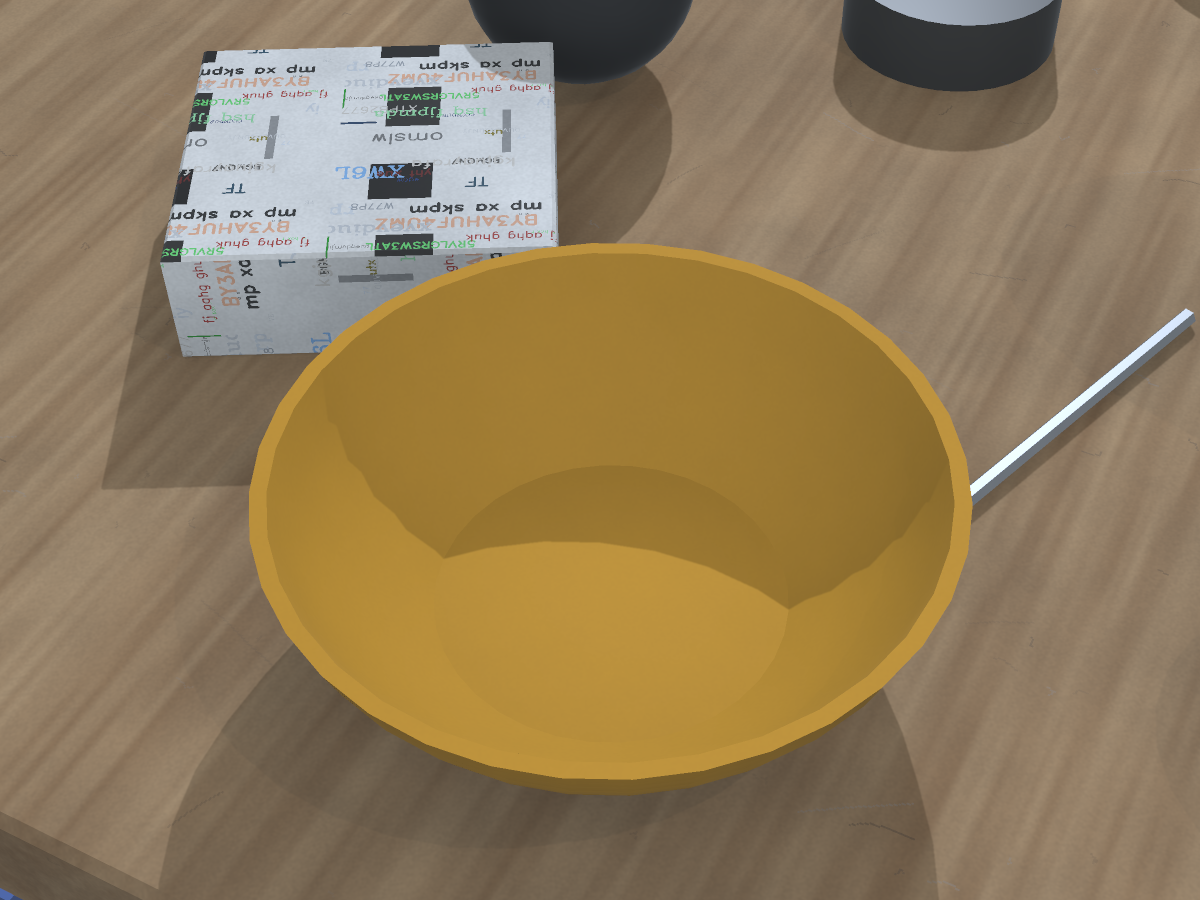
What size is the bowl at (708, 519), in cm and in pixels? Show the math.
Actual size ≈ 12.1 cm
Endpoints: (249, 519), (970, 519)
Size in pixels = 970 - 249 = 721 px
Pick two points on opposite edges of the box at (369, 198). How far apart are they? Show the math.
Actual size ≈ 8.0 cm
Endpoints: (172, 204), (557, 194)
Size in pixels = √((557 - 172)² + (204 - 194)²) = 385 px
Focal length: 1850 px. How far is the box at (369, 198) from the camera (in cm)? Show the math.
Depth = focal length × actual size / size in pixels = 1850 × 8.0 / 385 = 38.4 cm
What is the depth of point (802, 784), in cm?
31.6
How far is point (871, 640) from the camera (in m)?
0.31
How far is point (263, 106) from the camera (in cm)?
40.7
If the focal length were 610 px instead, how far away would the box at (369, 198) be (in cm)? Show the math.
Depth = focal length × actual size / size in pixels = 610 × 8.0 / 385 = 12.7 cm
